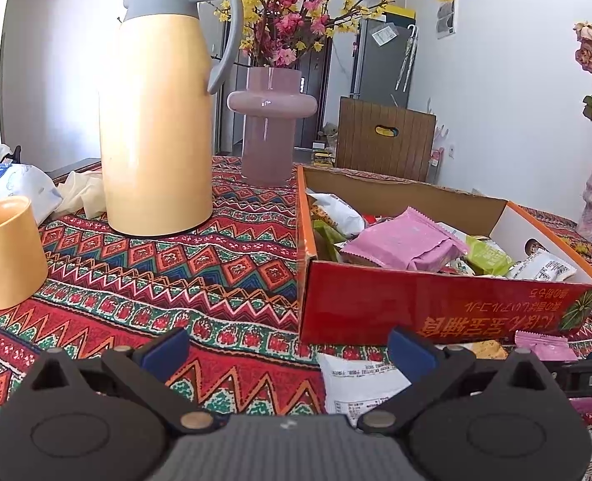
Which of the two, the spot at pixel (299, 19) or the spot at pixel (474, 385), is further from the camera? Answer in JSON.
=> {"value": "spot at pixel (299, 19)"}
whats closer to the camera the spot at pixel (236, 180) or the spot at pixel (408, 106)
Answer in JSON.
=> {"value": "spot at pixel (236, 180)"}
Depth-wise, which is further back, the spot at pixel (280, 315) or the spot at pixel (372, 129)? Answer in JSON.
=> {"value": "spot at pixel (372, 129)"}
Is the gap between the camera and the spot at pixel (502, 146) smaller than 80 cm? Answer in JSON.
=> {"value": false}
